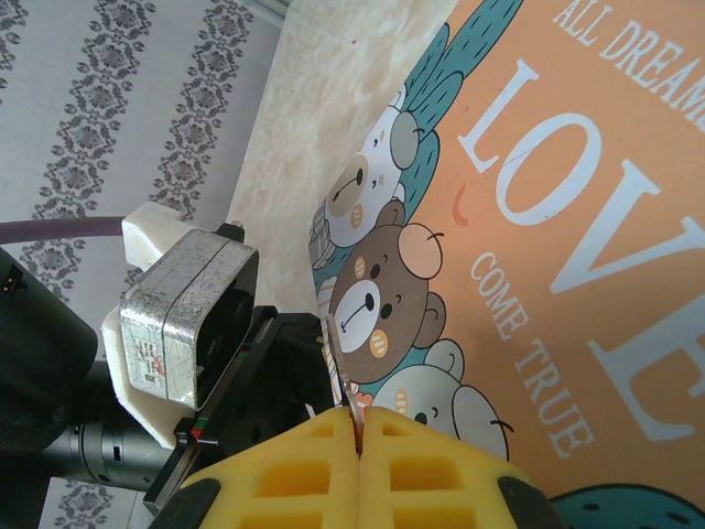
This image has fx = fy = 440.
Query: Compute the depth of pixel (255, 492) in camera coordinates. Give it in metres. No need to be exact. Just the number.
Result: 0.06
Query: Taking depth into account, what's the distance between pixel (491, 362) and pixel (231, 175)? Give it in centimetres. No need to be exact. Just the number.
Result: 68
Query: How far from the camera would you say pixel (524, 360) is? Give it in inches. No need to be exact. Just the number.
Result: 3
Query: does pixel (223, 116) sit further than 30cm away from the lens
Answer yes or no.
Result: yes
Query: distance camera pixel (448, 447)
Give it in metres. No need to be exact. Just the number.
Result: 0.07
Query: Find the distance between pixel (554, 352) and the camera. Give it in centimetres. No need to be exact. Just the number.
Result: 8
